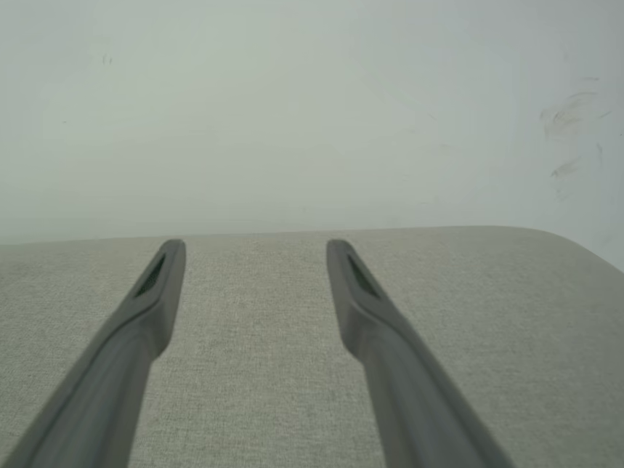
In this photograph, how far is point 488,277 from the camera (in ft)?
1.292

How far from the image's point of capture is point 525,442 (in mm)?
236

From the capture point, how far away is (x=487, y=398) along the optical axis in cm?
26.1

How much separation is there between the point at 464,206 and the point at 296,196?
0.297 m

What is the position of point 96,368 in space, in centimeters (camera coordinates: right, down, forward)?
(-4.1, 2.6, 6.2)

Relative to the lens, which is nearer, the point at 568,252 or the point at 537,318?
the point at 537,318

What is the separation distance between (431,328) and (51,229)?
28.16 inches

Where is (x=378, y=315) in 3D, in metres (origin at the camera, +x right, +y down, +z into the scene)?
(0.014, 0.018, 0.082)

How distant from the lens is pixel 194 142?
59.4cm

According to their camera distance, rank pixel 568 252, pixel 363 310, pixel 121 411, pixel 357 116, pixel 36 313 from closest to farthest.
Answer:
pixel 121 411 < pixel 363 310 < pixel 36 313 < pixel 568 252 < pixel 357 116

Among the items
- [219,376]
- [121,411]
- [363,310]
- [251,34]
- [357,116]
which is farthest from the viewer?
[357,116]

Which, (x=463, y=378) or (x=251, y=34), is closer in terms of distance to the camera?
(x=463, y=378)

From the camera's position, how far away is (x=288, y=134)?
60.1 cm

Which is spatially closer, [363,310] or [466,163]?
[363,310]

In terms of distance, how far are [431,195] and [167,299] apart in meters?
0.635

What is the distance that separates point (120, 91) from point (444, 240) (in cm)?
55.0

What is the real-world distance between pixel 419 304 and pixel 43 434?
0.329 meters

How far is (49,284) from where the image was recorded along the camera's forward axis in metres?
0.362

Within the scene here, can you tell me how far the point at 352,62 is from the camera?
56.5 centimetres

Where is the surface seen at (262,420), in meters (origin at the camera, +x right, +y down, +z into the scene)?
(-0.032, 0.123, 0.232)

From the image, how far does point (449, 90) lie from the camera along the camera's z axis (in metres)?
0.595

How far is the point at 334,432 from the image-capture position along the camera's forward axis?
0.755 ft

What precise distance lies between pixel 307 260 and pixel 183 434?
0.763 feet
